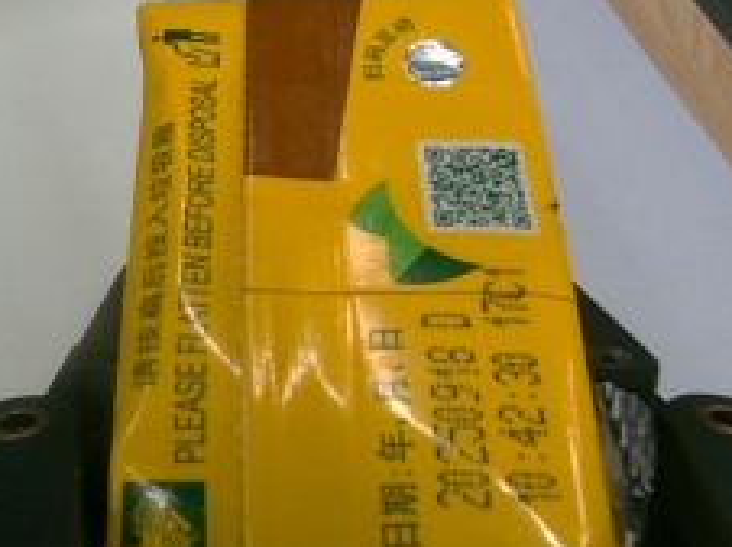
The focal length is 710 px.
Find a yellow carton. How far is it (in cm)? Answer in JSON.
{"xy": [357, 490], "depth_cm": 6.7}
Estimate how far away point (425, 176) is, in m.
0.080
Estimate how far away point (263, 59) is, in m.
0.086
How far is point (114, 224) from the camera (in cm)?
30.2
